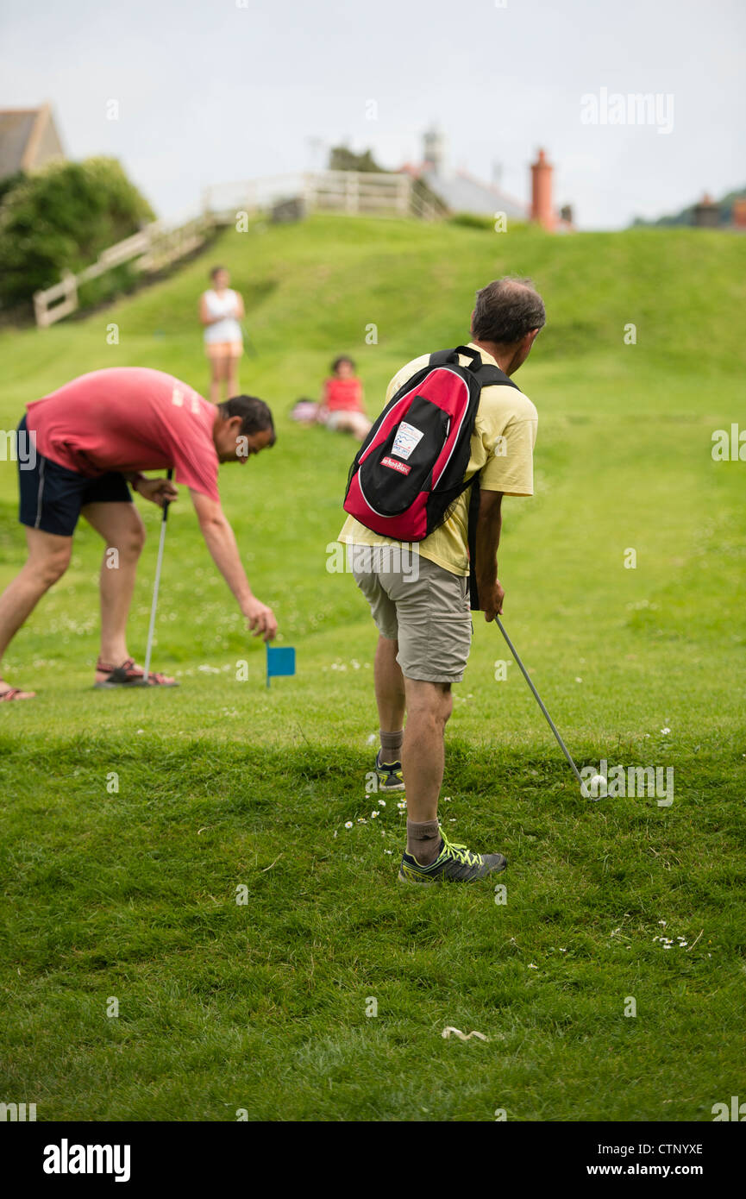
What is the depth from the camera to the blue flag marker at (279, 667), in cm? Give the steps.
Edges: (269, 645), (269, 687)
True size across the line of sight ~ 24.1 cm
Apparent size = 687 - 645 = 42 px
Focal length ~ 1090 px
Depth = focal length * true size / apparent size = 1090 * 24.1 / 42 = 625.5 cm
